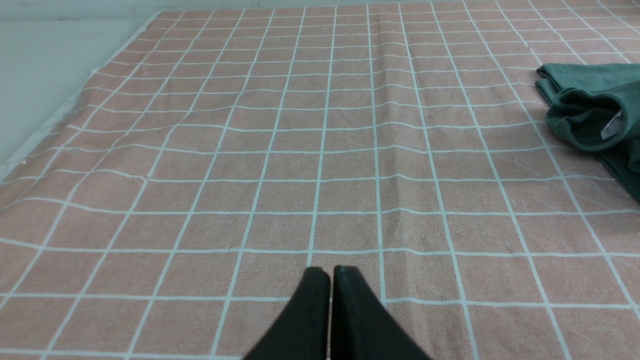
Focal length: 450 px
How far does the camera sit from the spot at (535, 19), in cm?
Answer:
approx. 62.3 centimeters
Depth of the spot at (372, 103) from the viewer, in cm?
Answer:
approx. 46.4 centimeters
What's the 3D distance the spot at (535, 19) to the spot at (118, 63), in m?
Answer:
approx. 0.559 meters
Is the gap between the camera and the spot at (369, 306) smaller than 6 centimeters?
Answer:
no
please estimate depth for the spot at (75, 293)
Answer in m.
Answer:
approx. 0.294 meters
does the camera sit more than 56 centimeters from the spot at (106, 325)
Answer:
no
